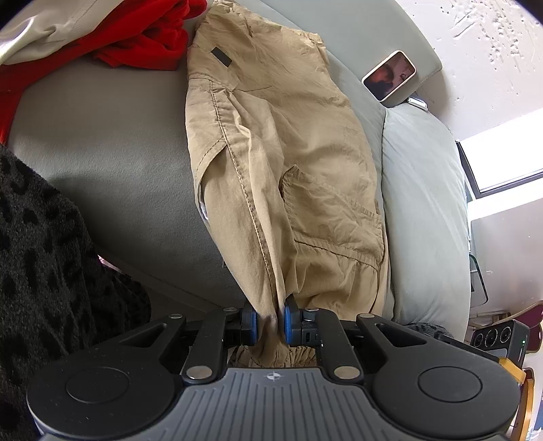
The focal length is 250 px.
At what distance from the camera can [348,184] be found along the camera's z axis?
0.260 metres

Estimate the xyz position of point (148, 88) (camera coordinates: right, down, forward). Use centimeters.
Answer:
(-10.9, -13.2, 17.0)

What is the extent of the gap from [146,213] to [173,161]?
0.155 feet

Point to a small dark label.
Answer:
[221, 56]

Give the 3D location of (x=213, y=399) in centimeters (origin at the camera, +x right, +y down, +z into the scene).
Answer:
(-1.4, 3.7, 5.0)

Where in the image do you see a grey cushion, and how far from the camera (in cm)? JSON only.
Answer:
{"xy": [424, 203], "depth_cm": 41.8}

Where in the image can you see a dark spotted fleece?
(44, 244)

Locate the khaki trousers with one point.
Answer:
(288, 163)

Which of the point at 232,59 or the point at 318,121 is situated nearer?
the point at 232,59

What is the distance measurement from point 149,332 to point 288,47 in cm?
44.1

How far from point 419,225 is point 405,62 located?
46.0 cm

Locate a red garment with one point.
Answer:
(149, 37)

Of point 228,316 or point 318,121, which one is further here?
point 318,121

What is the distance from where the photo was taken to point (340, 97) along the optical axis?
1.127 ft

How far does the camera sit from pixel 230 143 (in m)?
0.138

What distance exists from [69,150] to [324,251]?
0.706ft

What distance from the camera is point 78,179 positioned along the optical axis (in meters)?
0.127

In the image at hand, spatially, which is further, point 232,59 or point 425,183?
point 425,183

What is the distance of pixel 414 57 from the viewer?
46.7 cm

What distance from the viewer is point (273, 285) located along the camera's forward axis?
126mm

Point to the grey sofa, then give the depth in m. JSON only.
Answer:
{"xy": [112, 159], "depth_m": 0.144}

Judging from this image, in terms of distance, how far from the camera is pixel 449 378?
0.049 metres

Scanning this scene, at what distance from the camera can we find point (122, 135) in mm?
151
